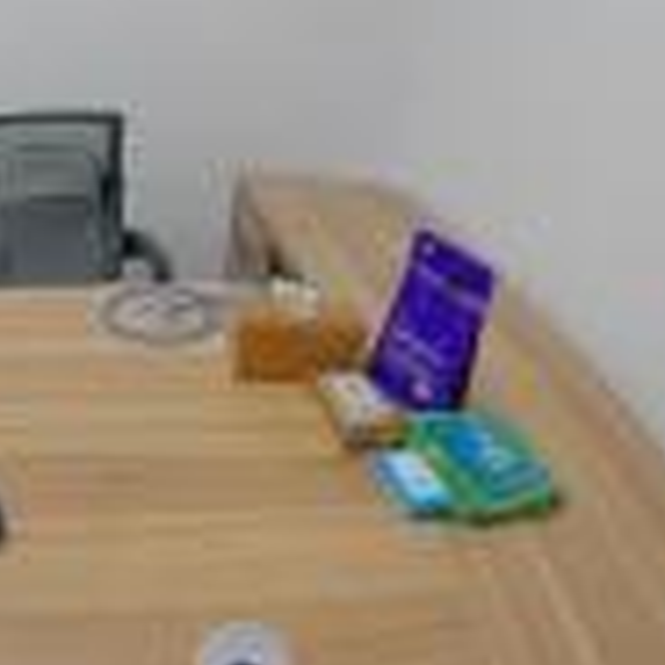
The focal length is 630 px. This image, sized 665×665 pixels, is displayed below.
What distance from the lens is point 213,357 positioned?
750 mm

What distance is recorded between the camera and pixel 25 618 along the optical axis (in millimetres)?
382

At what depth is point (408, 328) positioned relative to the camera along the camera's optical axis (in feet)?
2.428

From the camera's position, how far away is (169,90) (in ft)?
5.875

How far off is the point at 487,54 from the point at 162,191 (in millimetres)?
1088

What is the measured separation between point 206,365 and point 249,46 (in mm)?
1411

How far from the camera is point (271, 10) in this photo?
175.7 centimetres

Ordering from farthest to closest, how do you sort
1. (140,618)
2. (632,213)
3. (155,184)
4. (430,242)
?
1. (155,184)
2. (632,213)
3. (430,242)
4. (140,618)

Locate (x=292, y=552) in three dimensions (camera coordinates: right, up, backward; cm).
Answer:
(-3.1, -18.2, -50.5)

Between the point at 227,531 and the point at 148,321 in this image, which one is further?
the point at 148,321

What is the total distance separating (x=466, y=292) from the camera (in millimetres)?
684

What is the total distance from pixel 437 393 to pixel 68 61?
5.102 feet

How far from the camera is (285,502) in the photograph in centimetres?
55.8

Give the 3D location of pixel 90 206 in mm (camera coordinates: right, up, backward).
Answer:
(-526, 310, -1353)

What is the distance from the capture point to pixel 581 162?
1.085 m

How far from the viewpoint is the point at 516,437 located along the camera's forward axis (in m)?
0.693

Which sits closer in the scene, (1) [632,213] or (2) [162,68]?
(1) [632,213]

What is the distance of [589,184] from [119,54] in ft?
4.402

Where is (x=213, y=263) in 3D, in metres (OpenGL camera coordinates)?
(-0.386, 0.238, -2.095)

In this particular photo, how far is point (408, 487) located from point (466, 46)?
1262mm

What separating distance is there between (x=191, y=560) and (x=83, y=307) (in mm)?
461

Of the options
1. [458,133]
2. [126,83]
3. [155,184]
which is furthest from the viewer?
[155,184]

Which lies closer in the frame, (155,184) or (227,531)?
(227,531)
